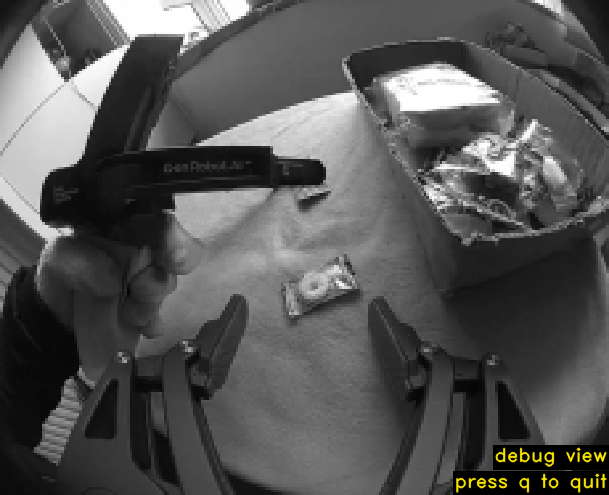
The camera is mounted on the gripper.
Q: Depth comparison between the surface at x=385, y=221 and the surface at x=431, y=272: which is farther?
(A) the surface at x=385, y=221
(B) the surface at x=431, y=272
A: A
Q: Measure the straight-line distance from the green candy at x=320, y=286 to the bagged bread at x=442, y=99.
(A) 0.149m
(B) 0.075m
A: A
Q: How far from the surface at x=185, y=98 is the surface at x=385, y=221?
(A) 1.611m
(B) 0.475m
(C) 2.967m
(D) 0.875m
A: D
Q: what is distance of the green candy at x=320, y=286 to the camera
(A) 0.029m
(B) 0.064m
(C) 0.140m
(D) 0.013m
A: C
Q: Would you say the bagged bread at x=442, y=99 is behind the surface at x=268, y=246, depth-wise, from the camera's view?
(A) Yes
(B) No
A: B
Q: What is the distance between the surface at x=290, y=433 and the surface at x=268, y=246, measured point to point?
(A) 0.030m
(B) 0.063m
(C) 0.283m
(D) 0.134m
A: D
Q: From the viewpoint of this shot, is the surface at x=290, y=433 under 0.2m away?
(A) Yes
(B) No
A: A
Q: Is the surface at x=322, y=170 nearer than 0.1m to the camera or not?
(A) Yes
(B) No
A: B
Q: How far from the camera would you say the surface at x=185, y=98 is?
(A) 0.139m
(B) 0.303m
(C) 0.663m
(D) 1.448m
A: C
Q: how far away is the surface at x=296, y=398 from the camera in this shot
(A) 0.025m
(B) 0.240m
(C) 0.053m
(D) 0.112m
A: D
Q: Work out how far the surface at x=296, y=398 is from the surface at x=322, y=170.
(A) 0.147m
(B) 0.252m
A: A
